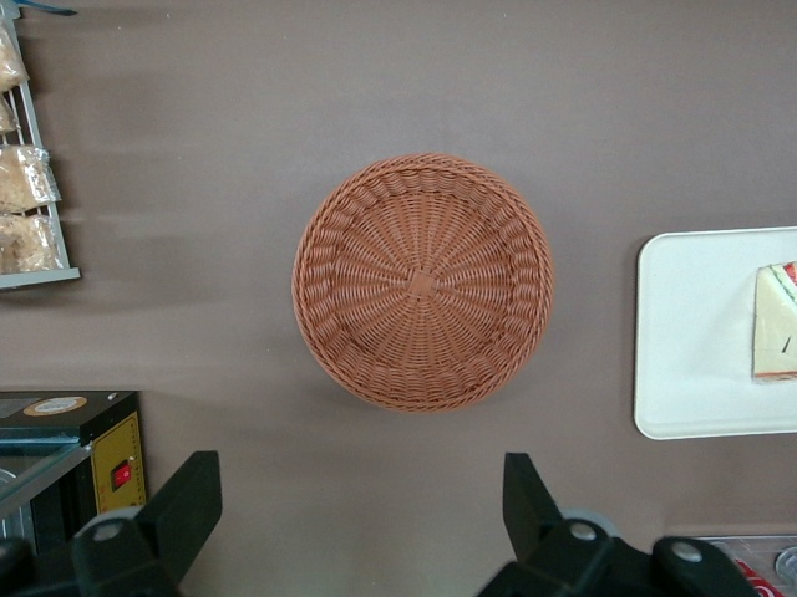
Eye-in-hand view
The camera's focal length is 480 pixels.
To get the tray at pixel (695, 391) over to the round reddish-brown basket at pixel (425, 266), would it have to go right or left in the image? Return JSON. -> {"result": "left"}
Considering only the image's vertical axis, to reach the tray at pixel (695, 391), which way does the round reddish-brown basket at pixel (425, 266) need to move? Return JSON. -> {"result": "down"}
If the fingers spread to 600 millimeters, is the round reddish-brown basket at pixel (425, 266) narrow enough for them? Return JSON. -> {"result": true}
